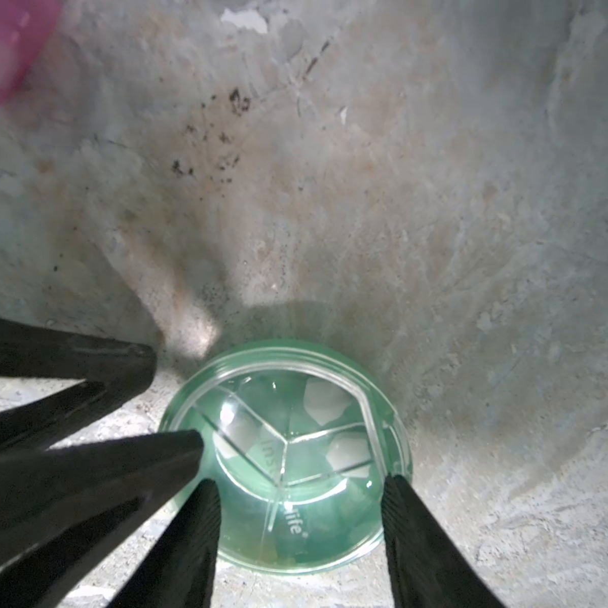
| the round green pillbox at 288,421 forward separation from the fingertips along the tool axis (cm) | 2.0 |
